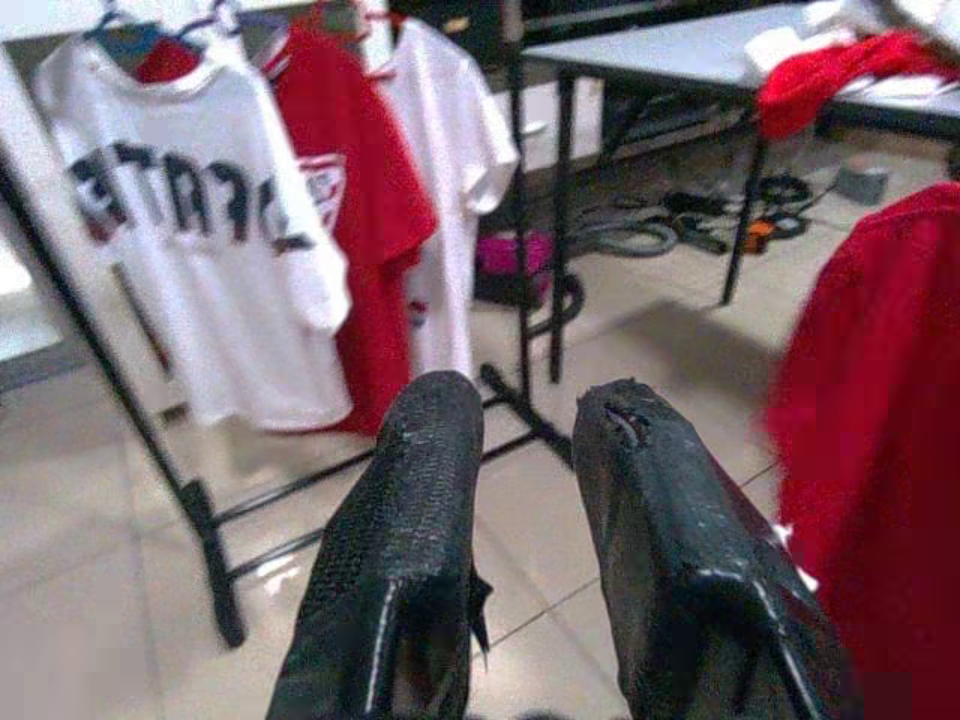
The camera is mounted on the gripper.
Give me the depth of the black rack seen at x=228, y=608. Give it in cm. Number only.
93.4
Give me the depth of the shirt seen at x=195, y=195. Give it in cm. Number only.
70.8
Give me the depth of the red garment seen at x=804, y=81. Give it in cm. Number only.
63.2
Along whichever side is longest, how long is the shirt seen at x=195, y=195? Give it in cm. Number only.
48.3
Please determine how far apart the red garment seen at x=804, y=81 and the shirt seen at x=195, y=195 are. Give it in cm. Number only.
68.4
